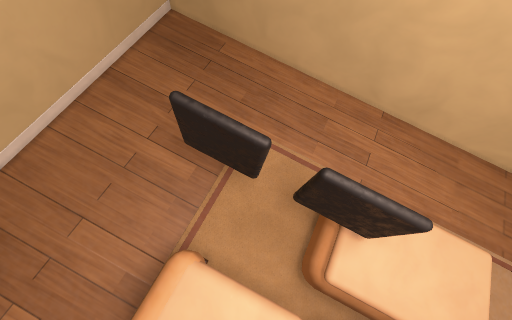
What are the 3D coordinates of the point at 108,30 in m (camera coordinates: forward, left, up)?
(1.902, 1.201, 1.054)

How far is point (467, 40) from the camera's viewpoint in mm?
1514

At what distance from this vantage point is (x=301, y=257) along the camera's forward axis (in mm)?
1660

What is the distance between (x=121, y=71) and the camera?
81.65 inches

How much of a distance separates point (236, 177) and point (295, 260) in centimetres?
73.7

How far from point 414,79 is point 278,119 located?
1.13 meters

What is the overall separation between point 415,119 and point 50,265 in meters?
3.06

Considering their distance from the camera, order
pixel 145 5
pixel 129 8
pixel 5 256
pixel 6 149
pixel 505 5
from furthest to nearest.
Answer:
pixel 145 5
pixel 129 8
pixel 6 149
pixel 5 256
pixel 505 5

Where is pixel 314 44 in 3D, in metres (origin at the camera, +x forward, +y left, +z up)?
(2.029, -0.508, 1.003)

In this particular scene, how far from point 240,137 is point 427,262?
127.7cm

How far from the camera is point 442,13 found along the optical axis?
4.786 feet

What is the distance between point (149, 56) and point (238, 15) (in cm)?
90.6

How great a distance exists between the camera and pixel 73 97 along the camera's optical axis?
1894 millimetres

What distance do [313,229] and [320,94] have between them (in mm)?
1277

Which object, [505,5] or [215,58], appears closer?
[505,5]

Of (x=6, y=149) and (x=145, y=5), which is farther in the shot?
(x=145, y=5)

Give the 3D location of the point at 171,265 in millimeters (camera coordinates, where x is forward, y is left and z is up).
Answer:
(1021, 369, -461)

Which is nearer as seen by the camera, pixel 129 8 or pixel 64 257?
pixel 64 257

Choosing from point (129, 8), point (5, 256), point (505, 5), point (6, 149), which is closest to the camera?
point (505, 5)

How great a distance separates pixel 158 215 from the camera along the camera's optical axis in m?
1.66

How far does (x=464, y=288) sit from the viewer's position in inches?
50.57

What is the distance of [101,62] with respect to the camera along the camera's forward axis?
1.98 m

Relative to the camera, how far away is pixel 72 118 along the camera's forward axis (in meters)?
1.85
